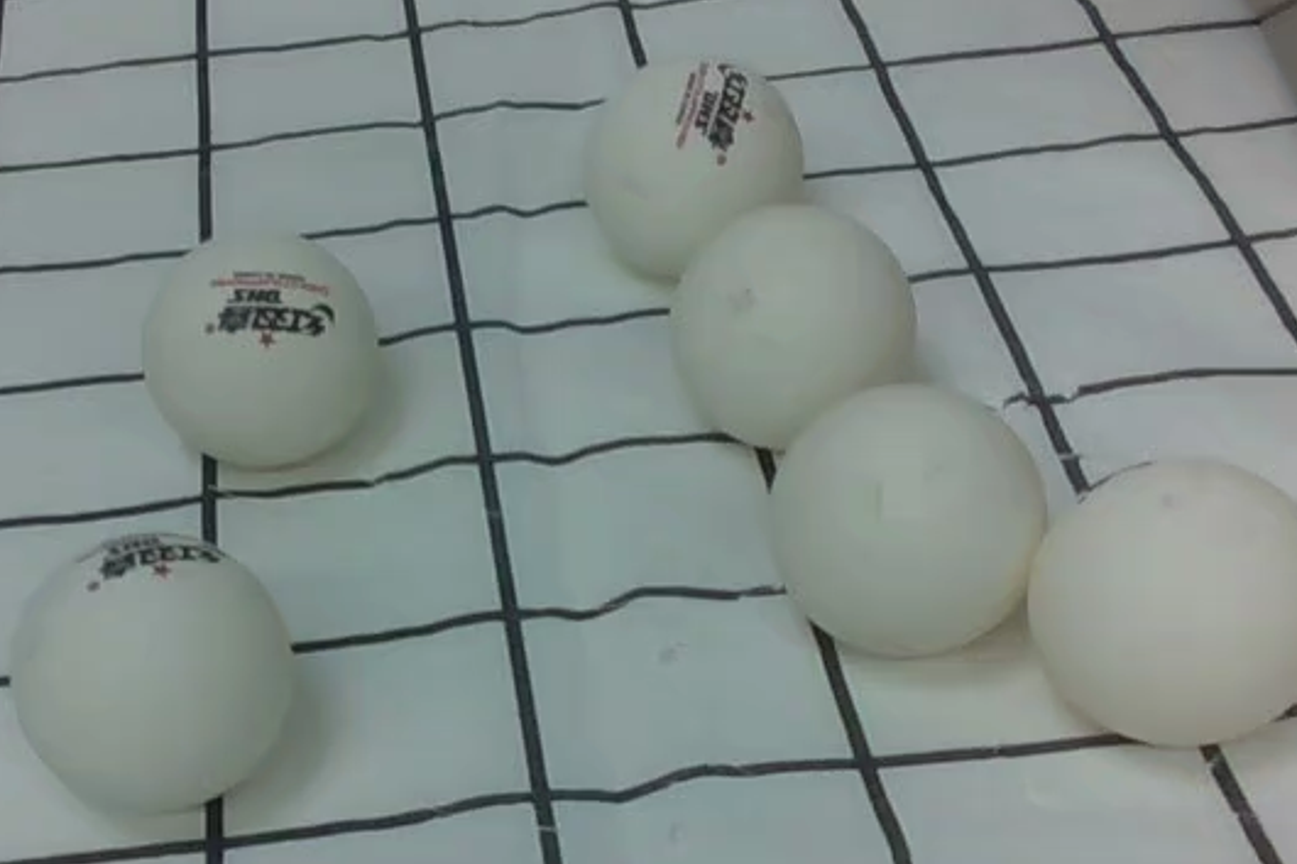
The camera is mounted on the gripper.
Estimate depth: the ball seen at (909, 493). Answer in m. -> Roughly 0.314 metres from the viewpoint.
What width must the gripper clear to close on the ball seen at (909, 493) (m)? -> Something like 0.038 metres.
